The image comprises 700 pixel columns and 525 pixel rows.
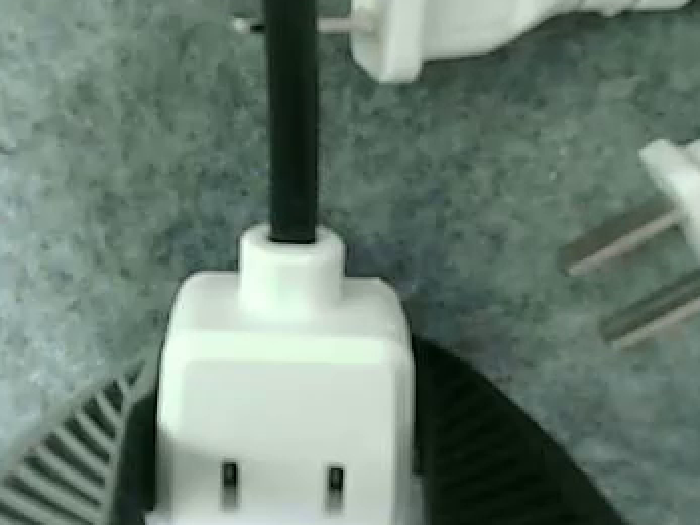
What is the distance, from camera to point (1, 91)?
98 millimetres

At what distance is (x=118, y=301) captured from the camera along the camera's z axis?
0.110 m

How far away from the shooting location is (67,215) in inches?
4.11

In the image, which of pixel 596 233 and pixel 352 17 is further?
pixel 596 233

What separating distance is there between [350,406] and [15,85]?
50 mm

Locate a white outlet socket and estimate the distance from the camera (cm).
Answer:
(279, 515), 9.9 cm

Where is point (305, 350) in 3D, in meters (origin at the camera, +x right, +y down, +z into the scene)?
(-0.004, 0.009, 0.093)

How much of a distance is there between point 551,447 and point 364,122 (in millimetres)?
40

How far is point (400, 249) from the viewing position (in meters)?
0.110

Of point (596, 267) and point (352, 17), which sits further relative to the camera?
point (596, 267)

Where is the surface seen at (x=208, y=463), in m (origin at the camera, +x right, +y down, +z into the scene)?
(-0.015, 0.021, 0.097)

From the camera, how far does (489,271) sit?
0.113m

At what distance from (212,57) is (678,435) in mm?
78

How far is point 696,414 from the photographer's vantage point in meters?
0.125

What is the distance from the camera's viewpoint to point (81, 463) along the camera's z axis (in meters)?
0.093

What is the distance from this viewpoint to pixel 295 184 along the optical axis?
89 millimetres
